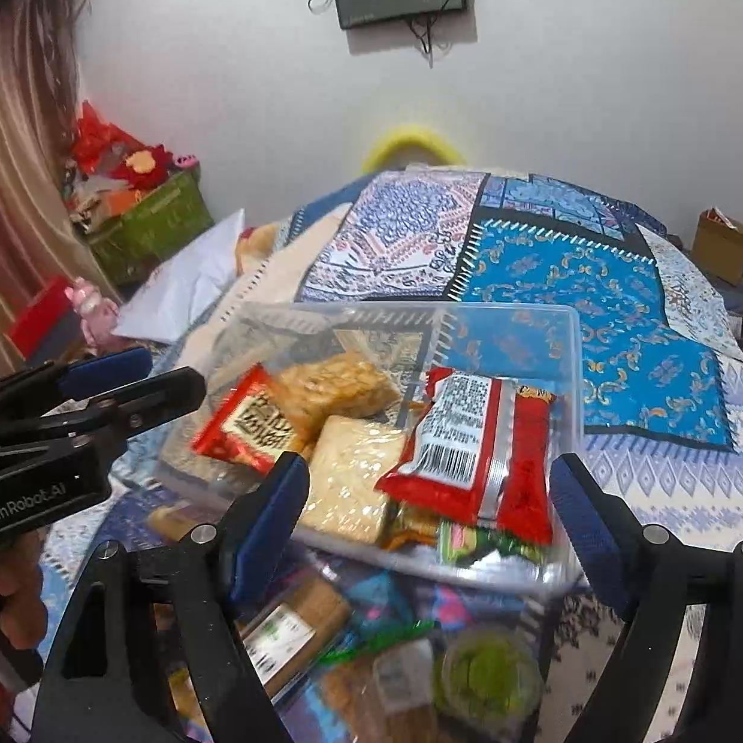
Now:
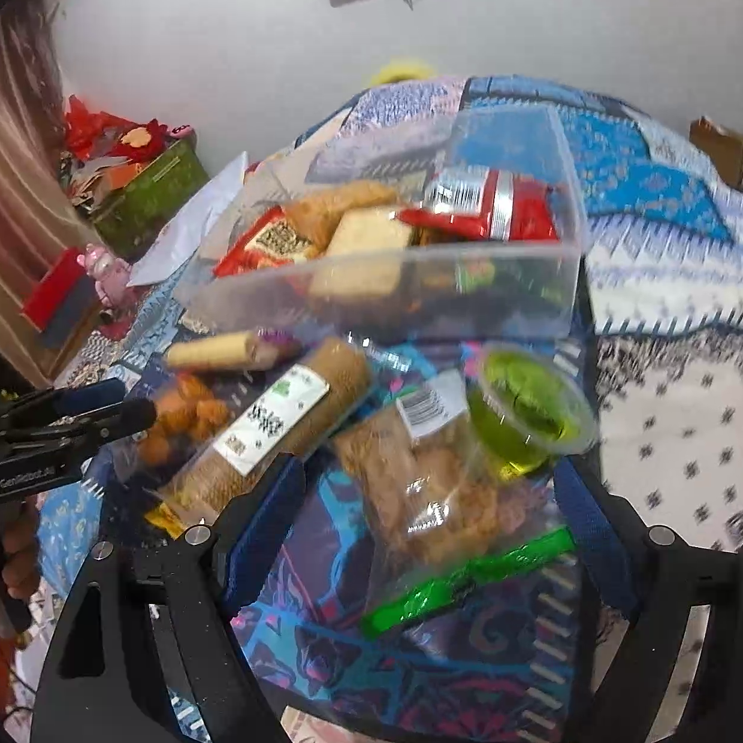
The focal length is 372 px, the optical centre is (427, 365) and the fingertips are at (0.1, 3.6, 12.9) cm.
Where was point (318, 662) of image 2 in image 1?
out of view
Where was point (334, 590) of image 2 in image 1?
out of view
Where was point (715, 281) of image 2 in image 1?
[699, 523]
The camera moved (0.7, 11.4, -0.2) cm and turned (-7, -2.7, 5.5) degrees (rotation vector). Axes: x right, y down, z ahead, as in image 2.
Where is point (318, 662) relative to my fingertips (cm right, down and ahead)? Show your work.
In image 1: out of view, so can't triangulate
Depth by eye ≈ 11.1 cm
Right of the camera ≈ -4.5 cm
Down from the camera ≈ 12.2 cm
From the fingertips = (right, down, depth) - fingertips = (-4.5, 12.2, 11.1) - (0.1, 3.6, 12.9) = (-4.6, 8.6, -1.8) cm
Between the fingers? no
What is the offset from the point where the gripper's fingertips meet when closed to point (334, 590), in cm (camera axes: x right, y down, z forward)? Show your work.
In image 1: out of view, so can't triangulate
Depth by eye ≈ 13.2 cm
Right of the camera ≈ -3.9 cm
Down from the camera ≈ 9.4 cm
From the fingertips = (right, down, depth) - fingertips = (-3.9, 9.4, 13.2) - (0.1, 3.6, 12.9) = (-4.0, 5.8, 0.3) cm
Between the fingers? no
